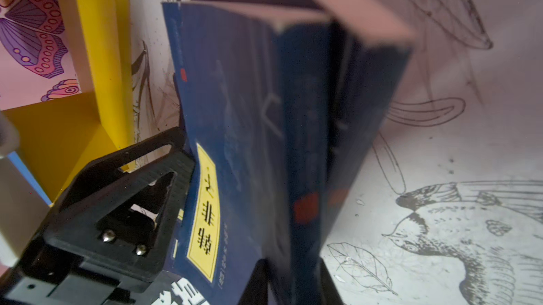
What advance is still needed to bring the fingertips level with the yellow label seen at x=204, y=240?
Roughly 0.059 m.
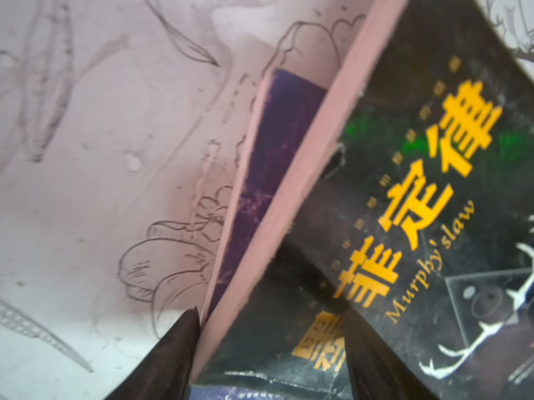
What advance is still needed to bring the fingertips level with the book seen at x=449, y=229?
Roughly 0.016 m.
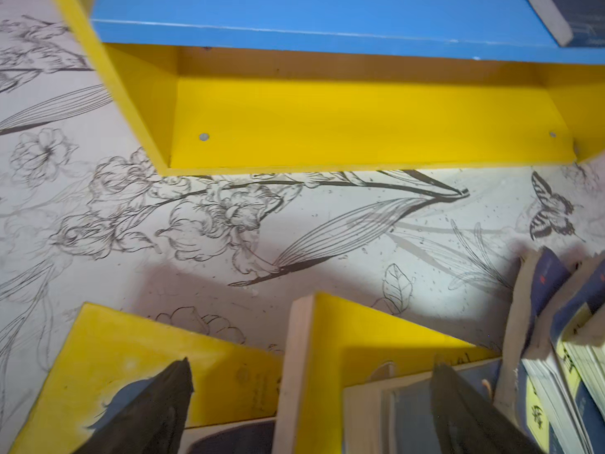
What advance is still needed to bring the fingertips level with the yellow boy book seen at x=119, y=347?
Roughly 0.058 m.
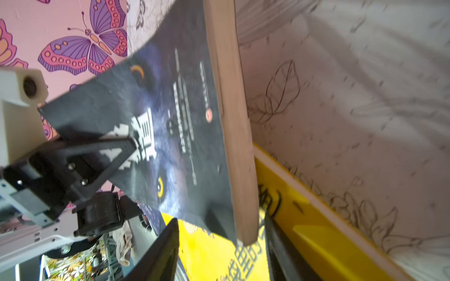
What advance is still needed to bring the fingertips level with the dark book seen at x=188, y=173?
Roughly 0.027 m.
